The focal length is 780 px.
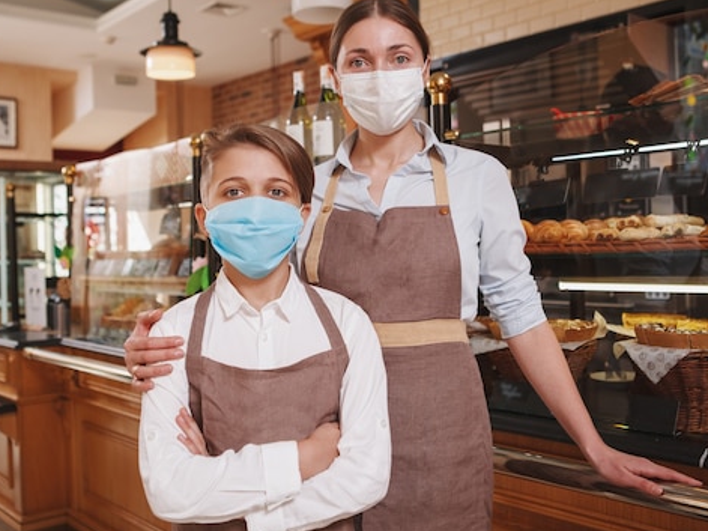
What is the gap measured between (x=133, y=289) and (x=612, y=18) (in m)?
3.03

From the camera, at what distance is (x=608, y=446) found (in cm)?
154

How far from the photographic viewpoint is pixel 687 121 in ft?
7.38

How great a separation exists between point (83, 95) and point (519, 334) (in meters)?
8.54

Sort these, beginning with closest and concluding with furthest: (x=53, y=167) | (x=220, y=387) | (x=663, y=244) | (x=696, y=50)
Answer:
(x=220, y=387) < (x=663, y=244) < (x=696, y=50) < (x=53, y=167)

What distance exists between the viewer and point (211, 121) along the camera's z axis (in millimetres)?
10330

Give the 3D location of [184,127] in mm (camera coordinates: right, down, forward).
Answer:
(-2243, -1826, 10206)

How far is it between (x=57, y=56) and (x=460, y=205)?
8.10m

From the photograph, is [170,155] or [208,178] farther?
[170,155]

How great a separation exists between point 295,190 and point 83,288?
302 centimetres

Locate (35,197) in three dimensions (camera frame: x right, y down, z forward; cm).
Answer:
(-211, -45, 513)

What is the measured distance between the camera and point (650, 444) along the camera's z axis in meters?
1.59

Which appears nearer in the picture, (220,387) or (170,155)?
(220,387)

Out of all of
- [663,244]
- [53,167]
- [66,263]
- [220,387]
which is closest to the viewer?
[220,387]

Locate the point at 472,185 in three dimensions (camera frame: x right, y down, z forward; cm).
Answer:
(22, -15, 142)

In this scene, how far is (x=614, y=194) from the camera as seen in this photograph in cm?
204

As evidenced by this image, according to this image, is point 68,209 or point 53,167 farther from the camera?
point 53,167

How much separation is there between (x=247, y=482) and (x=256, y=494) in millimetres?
22

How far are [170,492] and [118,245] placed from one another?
2.83 metres

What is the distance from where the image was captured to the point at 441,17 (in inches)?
212

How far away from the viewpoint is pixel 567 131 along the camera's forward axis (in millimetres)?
2220

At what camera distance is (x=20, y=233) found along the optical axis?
16.7 ft

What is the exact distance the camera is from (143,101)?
9110mm
